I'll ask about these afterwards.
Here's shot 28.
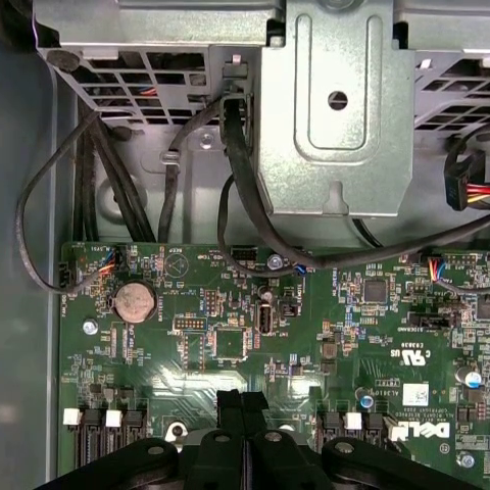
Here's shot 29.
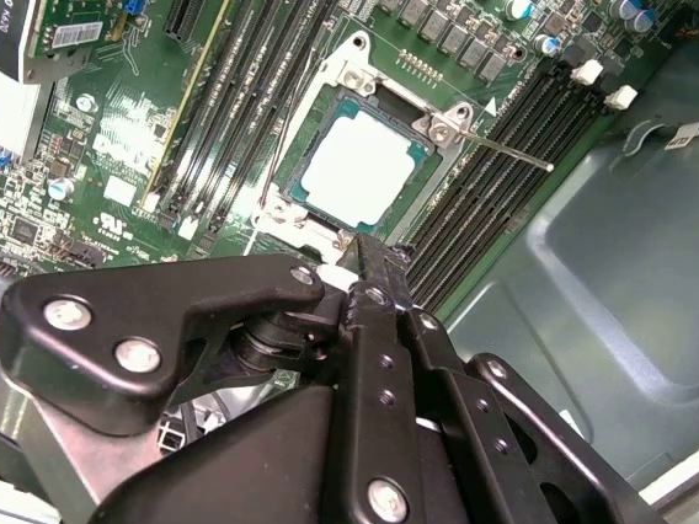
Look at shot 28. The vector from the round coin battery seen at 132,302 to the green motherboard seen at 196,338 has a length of 4 centimetres.
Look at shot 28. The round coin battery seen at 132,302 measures 2 centimetres across.
